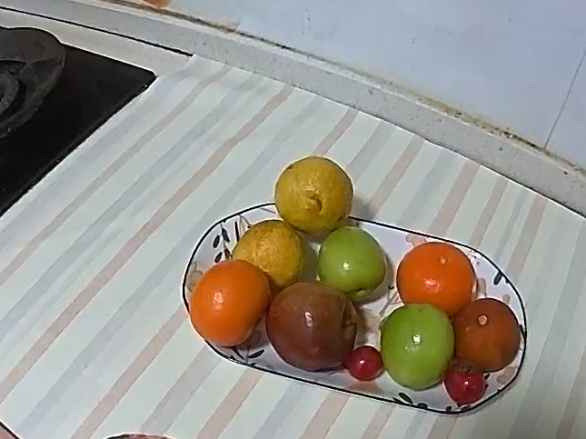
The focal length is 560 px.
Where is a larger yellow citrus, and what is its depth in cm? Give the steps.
Pixel: (312, 194)
Opposite edges: (281, 173), (347, 216)
Size in the image = sqrt((347 - 281)^2 + (216 - 173)^2) = 79 px
Real size: about 6.2 cm
Distance from the camera = focal length * real size / size in the image = 560 * 6.2 / 79 = 43.9 cm
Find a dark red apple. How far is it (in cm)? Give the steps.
Pixel: (312, 324)
Opposite edges: (270, 305), (354, 347)
Size in the image = sqrt((354 - 270)^2 + (347 - 305)^2) = 94 px
Real size: about 6.7 cm
Distance from the camera = focal length * real size / size in the image = 560 * 6.7 / 94 = 39.9 cm
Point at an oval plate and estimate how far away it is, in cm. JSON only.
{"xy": [510, 312], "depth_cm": 38.3}
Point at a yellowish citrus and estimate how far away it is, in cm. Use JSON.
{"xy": [267, 254], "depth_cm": 42.0}
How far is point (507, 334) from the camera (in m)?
0.374
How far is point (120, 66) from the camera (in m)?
0.654
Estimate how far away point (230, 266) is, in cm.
39.3
